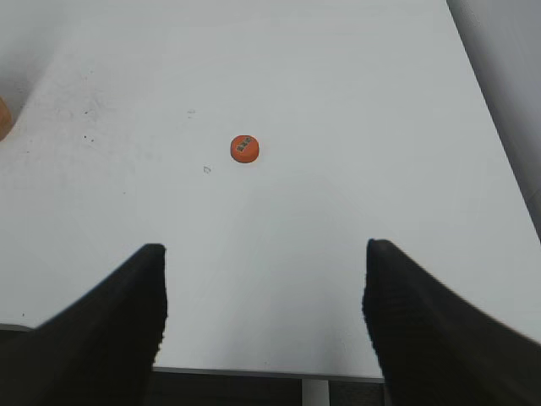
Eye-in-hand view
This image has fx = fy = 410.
- pixel (29,127) camera depth: 42.8 centimeters
- pixel (80,376) observed depth: 6.7 centimeters
- distance camera to pixel (149,294): 10.1 centimeters
- pixel (499,307) camera range: 34.6 centimeters
- pixel (5,254) range from camera: 34.5 centimeters
- camera-nearest of pixel (451,348) and pixel (141,135): Pixel (451,348)
- d(pixel (451,348), pixel (80,376)): 6.1 centimeters
